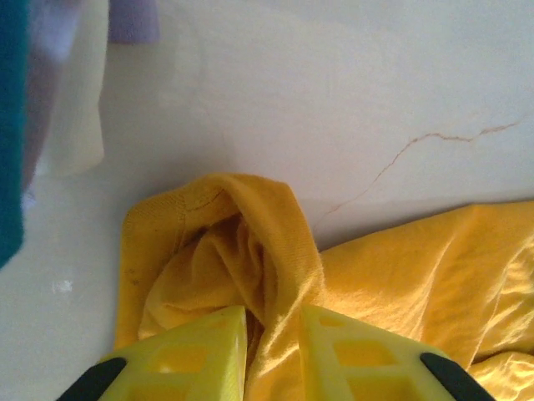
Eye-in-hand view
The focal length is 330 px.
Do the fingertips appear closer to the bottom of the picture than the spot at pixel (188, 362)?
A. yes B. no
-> B. no
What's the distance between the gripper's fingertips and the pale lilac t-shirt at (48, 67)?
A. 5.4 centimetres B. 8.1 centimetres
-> B. 8.1 centimetres
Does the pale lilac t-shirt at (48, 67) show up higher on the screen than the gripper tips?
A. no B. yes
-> B. yes
